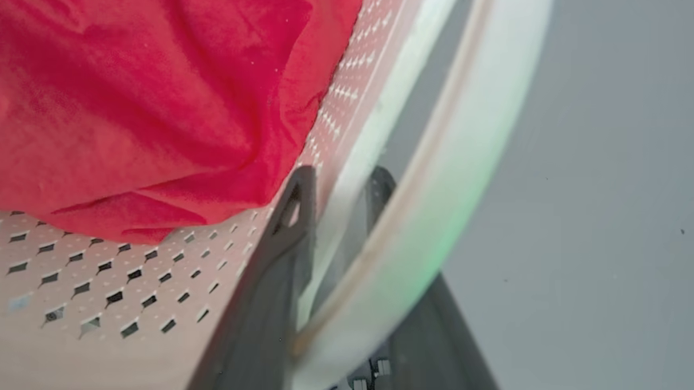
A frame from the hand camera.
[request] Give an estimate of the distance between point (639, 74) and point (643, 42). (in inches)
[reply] 1.3
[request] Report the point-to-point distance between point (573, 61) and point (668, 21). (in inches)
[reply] 4.6
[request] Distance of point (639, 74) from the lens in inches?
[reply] 16.2
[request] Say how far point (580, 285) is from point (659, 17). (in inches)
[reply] 11.7
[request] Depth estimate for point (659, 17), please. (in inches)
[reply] 15.8
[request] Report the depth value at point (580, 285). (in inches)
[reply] 14.7
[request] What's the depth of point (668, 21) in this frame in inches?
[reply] 15.8
